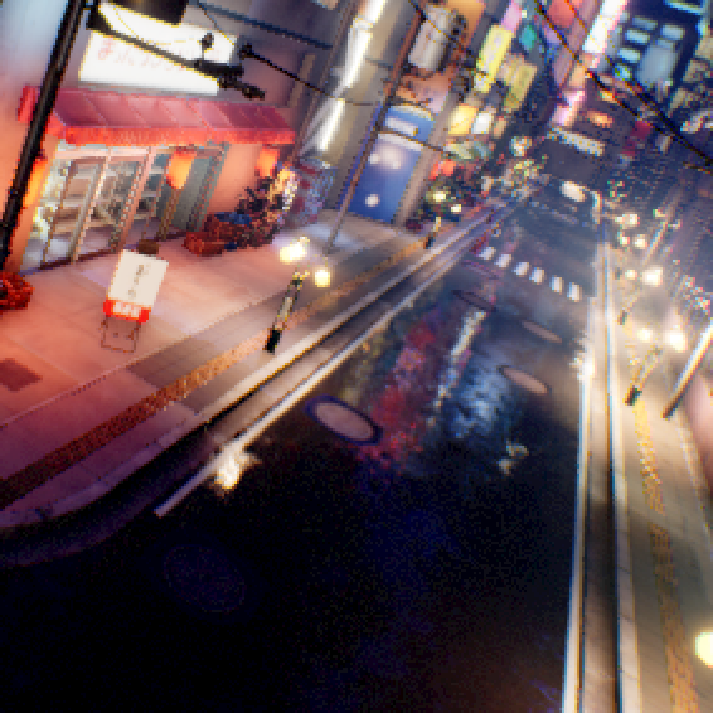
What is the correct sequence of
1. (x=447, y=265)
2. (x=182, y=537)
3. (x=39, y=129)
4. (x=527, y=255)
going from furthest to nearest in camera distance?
(x=527, y=255)
(x=447, y=265)
(x=182, y=537)
(x=39, y=129)

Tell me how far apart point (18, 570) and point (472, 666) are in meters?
5.51

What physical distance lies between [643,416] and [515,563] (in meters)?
10.3

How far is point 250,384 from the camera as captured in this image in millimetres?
14470

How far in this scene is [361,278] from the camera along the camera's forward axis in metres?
23.7

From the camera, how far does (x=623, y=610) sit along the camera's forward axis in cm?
1333

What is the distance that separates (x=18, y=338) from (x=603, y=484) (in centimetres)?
1175

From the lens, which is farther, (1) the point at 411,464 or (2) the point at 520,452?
(2) the point at 520,452

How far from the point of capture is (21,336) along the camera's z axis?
12.4 m

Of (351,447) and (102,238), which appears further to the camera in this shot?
(102,238)

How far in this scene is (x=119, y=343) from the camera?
13616 mm

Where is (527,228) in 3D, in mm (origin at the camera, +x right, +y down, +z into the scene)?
(9586, -7850, 48981)

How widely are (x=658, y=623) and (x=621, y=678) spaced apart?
1991 mm

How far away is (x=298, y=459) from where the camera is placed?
1335 cm

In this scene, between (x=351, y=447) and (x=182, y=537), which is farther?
(x=351, y=447)

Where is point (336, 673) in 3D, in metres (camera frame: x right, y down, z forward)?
(-0.34, 3.31, 9.66)

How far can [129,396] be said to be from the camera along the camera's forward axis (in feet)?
40.2

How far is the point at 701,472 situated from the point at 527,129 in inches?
1609

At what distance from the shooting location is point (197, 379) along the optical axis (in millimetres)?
13725

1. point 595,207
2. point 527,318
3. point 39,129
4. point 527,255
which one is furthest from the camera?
point 595,207

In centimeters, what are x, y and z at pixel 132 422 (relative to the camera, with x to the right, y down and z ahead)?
(-329, 91, 1167)

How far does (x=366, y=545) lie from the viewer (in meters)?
12.1

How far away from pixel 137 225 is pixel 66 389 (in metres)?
9.00
